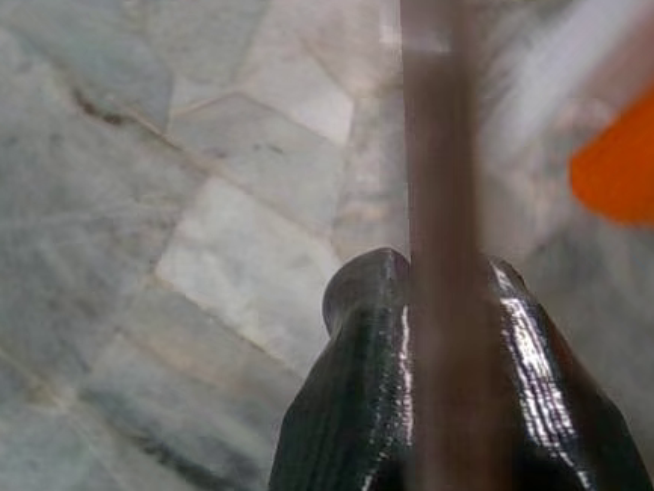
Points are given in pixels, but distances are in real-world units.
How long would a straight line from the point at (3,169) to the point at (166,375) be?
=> Roughly 338 mm
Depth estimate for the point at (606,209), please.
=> Roughly 801 mm
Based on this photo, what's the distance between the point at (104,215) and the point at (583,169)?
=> Roughly 620 mm
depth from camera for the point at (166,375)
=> Roughly 706 mm
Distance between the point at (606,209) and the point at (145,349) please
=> Roughly 615 mm
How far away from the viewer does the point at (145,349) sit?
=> Roughly 716 mm
